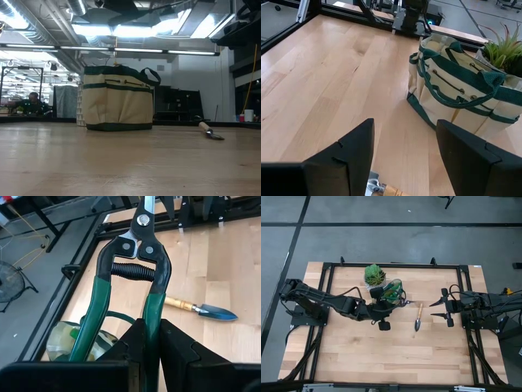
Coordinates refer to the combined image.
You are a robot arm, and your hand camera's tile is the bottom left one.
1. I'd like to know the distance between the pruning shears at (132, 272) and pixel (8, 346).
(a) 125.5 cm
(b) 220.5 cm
(b) 220.5 cm
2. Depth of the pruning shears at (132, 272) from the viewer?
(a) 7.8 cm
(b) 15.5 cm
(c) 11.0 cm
(c) 11.0 cm
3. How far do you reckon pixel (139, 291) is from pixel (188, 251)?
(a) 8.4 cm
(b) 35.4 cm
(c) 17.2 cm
(c) 17.2 cm
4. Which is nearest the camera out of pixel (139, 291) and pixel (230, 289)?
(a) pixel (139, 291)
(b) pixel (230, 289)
(b) pixel (230, 289)
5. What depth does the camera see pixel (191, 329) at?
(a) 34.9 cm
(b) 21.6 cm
(a) 34.9 cm
